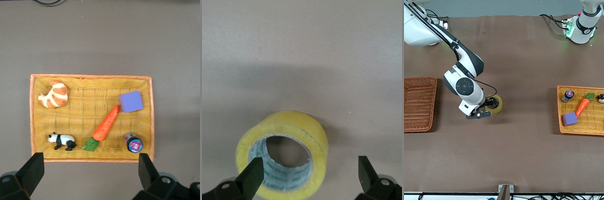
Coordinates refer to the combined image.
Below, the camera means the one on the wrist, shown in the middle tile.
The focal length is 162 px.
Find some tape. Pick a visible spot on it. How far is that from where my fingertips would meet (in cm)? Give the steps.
Where the fingertips would meet: pixel (311, 159), depth ≈ 16.4 cm
Tape: pixel (285, 163), depth ≈ 24.0 cm
Forward = object depth - fingertip depth = 24.0 - 16.4 = 7.6 cm
Right of the fingertips ≈ -4.3 cm
Down from the fingertips ≈ 3.3 cm
Distance = √(forward² + right² + down²) = √(7.6² + (-4.3)² + 3.3²) = 9.3 cm
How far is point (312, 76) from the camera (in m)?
0.207
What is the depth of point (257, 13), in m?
0.198
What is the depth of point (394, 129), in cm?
21.0
